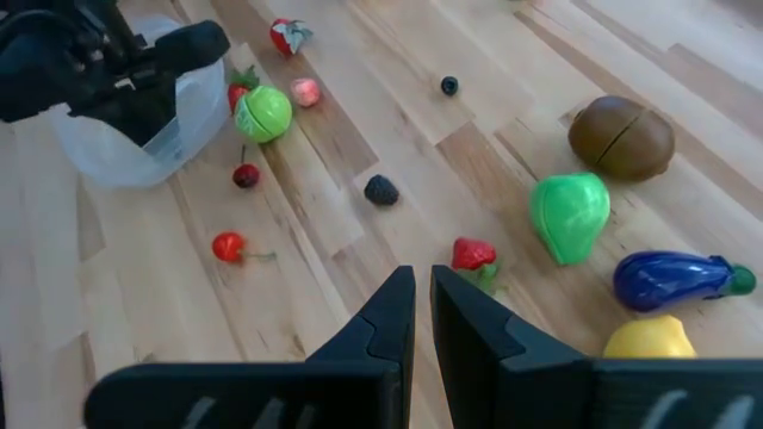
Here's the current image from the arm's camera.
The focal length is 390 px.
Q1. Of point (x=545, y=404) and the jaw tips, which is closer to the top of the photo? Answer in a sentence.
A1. The jaw tips are nearer the top of the photo than point (x=545, y=404).

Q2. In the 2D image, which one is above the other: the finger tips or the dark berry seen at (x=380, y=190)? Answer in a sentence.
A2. The dark berry seen at (x=380, y=190) appears above the finger tips in the 2D image.

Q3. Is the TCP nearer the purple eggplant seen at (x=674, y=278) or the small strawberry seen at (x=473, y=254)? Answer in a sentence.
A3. It's the small strawberry.

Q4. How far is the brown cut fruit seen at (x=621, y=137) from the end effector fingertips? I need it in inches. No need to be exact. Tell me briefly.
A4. About 8 inches from the brown cut fruit seen at (x=621, y=137).

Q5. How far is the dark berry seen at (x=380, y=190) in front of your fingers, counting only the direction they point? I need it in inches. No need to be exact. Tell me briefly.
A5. The dark berry seen at (x=380, y=190): 8 inches.

